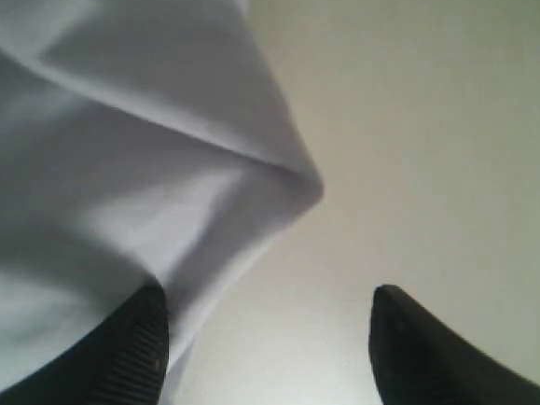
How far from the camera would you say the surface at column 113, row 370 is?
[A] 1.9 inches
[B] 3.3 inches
B
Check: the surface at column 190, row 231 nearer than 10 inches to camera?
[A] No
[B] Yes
B
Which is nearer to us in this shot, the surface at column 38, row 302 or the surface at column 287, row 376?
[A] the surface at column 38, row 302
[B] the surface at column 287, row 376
A
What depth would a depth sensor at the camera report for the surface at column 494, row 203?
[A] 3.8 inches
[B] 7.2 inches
B
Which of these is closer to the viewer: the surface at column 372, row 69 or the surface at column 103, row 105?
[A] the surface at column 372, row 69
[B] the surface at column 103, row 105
B
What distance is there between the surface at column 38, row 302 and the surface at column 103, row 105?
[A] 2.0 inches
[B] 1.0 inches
A
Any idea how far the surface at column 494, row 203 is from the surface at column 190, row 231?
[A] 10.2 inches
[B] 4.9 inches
B
